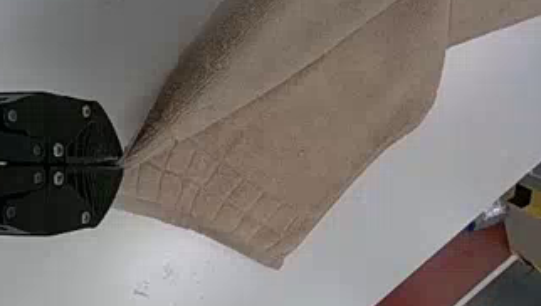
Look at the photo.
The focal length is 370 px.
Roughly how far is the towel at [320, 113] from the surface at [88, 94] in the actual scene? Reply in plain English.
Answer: Around 21.2 cm.
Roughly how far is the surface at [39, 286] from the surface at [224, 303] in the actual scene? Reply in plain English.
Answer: Around 19.5 cm.
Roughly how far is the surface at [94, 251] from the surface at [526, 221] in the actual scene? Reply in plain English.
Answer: Around 246.8 cm.
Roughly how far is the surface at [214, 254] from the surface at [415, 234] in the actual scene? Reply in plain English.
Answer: Around 30.2 cm.
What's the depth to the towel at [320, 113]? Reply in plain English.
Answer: Approximately 36.8 cm.
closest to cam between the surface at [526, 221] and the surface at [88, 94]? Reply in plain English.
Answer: It looks like the surface at [88, 94] is nearer.
